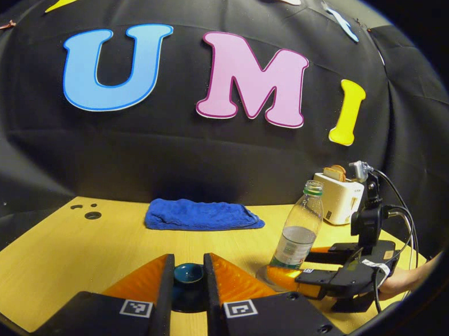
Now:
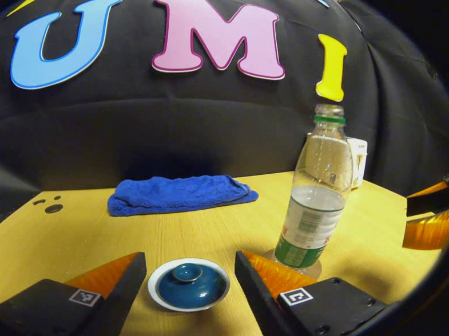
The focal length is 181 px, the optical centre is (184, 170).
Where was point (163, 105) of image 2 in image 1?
[201, 143]
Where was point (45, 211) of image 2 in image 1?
[84, 216]
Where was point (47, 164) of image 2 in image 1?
[89, 176]
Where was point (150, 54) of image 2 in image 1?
[195, 97]
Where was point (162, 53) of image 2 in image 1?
[205, 99]
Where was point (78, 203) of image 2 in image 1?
[115, 213]
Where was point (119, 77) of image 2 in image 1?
[167, 115]
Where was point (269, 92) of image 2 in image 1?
[287, 139]
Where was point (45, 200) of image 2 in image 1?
[82, 206]
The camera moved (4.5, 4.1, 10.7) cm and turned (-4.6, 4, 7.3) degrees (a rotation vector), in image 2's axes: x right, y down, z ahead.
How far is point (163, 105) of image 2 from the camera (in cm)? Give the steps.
Match in image 1: (201, 143)
Lens distortion: too large to triangulate
Estimated depth: about 39.2 cm
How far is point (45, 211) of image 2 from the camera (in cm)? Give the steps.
Match in image 1: (84, 216)
Lens distortion: too large to triangulate
Estimated depth: about 35.8 cm
